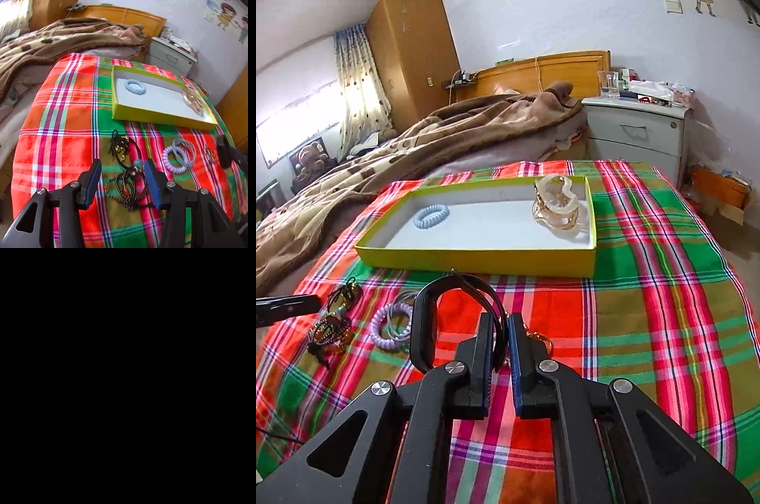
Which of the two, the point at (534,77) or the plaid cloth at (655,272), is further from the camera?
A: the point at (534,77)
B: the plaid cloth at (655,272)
A
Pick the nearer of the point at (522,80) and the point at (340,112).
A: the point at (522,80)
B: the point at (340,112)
A
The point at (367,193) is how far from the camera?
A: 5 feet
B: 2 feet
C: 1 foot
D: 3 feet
B
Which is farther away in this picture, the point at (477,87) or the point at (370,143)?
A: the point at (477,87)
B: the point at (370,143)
B
